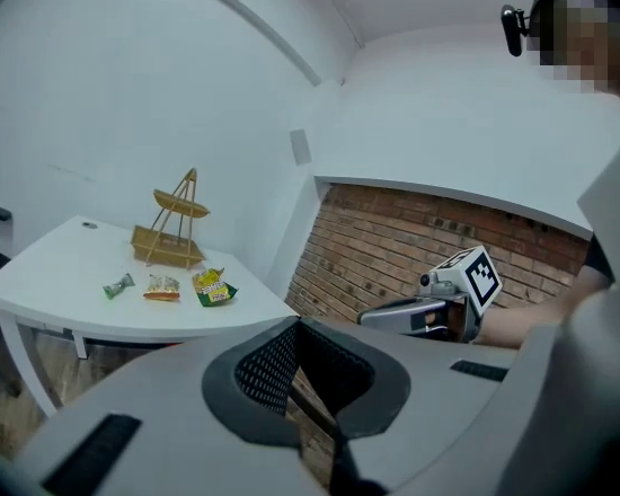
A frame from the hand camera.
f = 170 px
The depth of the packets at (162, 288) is 12.3 inches.
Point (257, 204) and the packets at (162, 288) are 30.5 inches apart.
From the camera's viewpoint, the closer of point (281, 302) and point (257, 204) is point (281, 302).
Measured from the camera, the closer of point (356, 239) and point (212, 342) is point (212, 342).
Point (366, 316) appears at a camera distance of 7.3 inches.
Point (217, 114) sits 25.6 inches from the camera.
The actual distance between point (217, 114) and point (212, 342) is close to 40.3 inches.
